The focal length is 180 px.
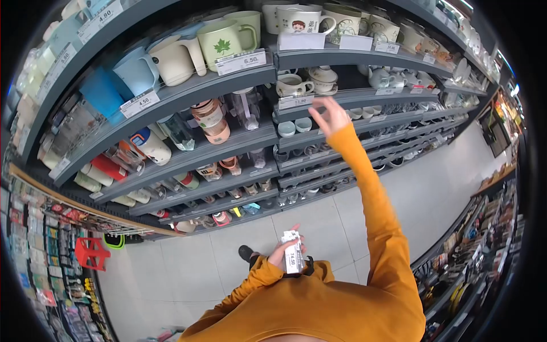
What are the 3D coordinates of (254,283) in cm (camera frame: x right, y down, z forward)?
(-2.4, 28.5, 39.5)

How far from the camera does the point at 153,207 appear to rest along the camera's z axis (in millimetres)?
821

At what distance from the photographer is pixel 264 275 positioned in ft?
1.302

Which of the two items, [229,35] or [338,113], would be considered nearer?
[229,35]

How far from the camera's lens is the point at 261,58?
294 mm

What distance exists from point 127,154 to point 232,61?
50.3cm

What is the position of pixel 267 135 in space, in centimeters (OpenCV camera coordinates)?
(1.0, -12.1, 53.4)

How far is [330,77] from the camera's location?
0.414 metres

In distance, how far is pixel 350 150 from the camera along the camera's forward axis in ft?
1.064

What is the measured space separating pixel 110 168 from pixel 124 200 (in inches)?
10.29

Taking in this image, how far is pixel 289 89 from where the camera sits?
42.0 centimetres

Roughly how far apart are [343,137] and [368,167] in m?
0.084

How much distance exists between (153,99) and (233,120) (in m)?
0.318

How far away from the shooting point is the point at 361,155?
323 millimetres

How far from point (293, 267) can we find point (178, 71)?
54.7 cm

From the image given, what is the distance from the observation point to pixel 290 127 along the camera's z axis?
611 millimetres

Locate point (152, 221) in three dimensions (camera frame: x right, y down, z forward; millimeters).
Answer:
(-772, 324, 1009)

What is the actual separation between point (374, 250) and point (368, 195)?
0.131 metres

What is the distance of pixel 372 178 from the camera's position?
12.47 inches
